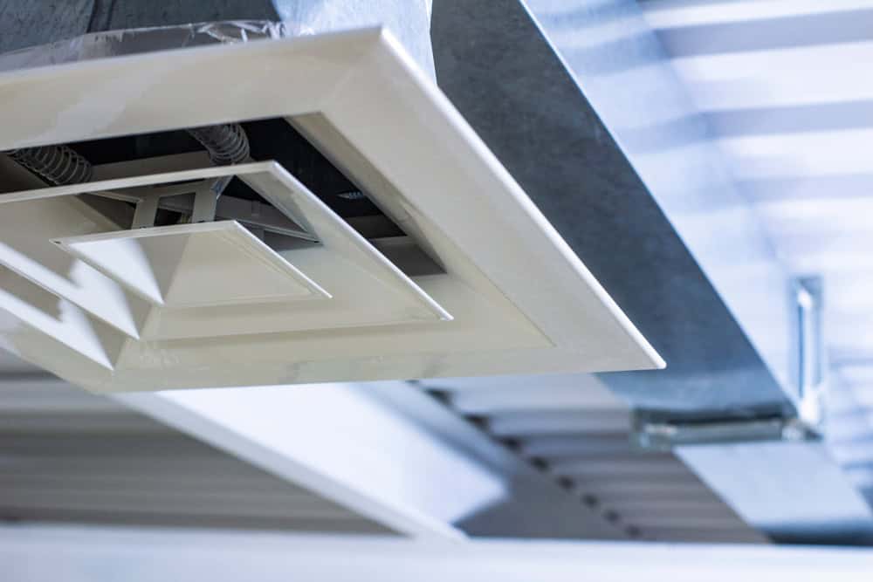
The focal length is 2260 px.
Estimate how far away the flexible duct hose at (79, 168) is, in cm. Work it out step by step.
Endpoints: (22, 167), (248, 141)
True size: about 15.3 cm
Size in pixels = sqrt((248 - 22)^2 + (167 - 141)^2) = 227 px
Depth = focal length * true size / size in pixels = 2260 * 15.3 / 227 = 152.3 cm
